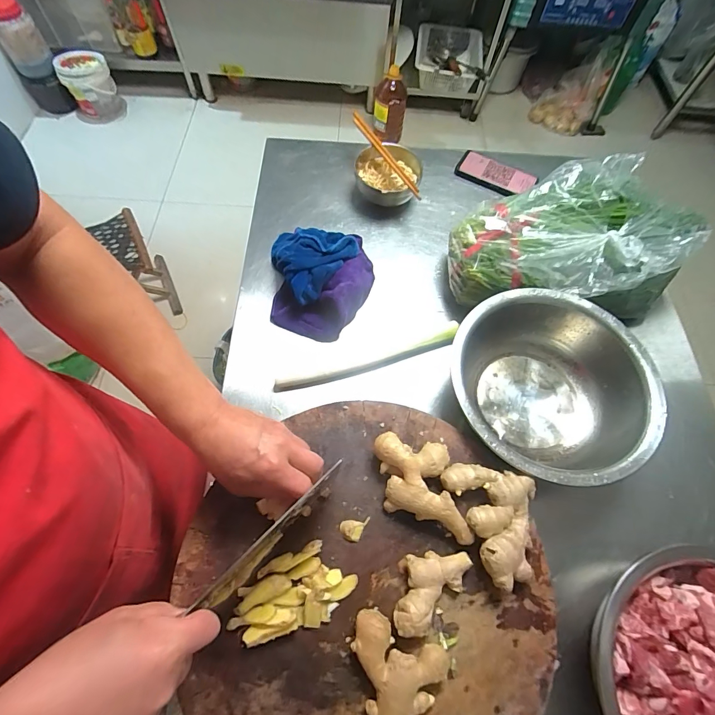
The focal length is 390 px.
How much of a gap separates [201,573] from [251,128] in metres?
2.43

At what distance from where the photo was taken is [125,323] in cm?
36.5

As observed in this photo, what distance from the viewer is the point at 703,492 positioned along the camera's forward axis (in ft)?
1.91

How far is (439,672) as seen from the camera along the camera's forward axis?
15.44 inches

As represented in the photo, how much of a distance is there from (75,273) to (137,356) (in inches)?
3.45

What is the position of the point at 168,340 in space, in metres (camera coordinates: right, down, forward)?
(-0.196, -0.018, 0.399)

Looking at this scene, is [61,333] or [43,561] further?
[61,333]

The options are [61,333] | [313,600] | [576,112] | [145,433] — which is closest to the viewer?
[61,333]

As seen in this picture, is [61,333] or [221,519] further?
[221,519]

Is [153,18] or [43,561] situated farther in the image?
[153,18]

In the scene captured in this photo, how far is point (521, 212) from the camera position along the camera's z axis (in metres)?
0.61

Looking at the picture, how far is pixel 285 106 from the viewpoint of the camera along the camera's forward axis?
2.28m

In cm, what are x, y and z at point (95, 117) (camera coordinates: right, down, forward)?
(-144.9, -132.5, 213.5)

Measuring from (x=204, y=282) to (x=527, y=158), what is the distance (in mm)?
1541

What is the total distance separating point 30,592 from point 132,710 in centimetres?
10.6

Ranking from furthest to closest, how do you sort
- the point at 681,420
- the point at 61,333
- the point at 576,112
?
the point at 576,112, the point at 681,420, the point at 61,333

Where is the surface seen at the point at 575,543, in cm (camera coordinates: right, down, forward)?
(33.4, 28.5, 59.2)

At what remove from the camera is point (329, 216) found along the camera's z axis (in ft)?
2.56

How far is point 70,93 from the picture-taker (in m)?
2.06

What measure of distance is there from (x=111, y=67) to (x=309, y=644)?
285.7 cm

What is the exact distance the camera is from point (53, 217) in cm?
33.3

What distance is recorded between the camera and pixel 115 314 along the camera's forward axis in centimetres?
35.9

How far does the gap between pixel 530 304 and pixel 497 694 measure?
1.620 feet
